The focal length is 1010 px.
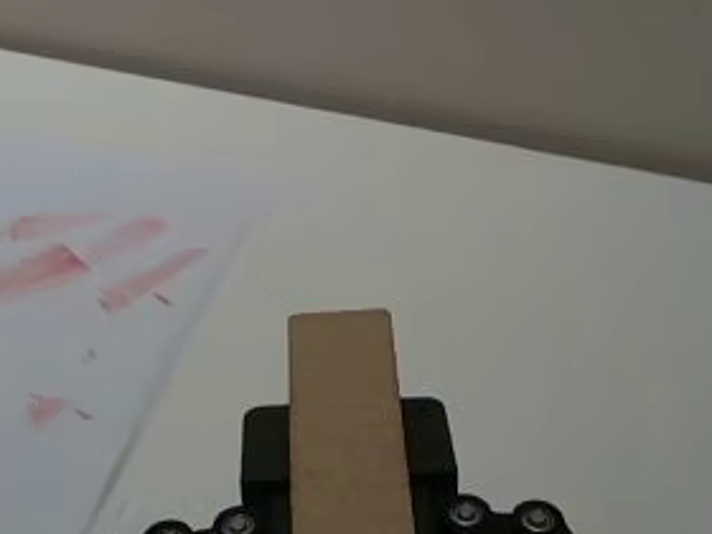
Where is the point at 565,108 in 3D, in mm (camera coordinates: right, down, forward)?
(77, -59, 369)

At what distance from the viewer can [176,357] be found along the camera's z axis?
0.32m

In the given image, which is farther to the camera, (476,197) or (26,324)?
(476,197)

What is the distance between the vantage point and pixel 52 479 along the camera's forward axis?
0.943 feet

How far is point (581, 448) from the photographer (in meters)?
0.29

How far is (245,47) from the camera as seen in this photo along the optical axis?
394 millimetres

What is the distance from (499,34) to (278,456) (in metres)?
0.23

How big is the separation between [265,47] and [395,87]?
54 mm

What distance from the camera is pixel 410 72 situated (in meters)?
0.38

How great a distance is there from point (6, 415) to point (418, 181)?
15.9 cm

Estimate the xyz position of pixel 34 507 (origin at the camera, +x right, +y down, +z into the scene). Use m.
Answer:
(-0.090, 0.067, 0.282)

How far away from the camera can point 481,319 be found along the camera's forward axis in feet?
1.05

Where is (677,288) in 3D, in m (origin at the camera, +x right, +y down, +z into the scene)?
(0.102, 0.006, 0.325)

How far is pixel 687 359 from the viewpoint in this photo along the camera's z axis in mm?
309

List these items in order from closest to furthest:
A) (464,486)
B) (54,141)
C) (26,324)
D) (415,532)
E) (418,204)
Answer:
(415,532)
(464,486)
(26,324)
(418,204)
(54,141)

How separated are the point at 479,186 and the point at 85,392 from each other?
0.496ft

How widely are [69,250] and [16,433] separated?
0.237 feet

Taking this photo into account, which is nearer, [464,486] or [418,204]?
[464,486]

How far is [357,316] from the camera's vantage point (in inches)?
6.94

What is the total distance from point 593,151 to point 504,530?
25.2 cm

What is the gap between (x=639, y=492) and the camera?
283 millimetres

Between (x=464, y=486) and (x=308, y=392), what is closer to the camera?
(x=308, y=392)

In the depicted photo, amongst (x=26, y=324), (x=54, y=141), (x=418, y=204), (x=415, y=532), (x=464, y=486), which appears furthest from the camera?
(x=54, y=141)
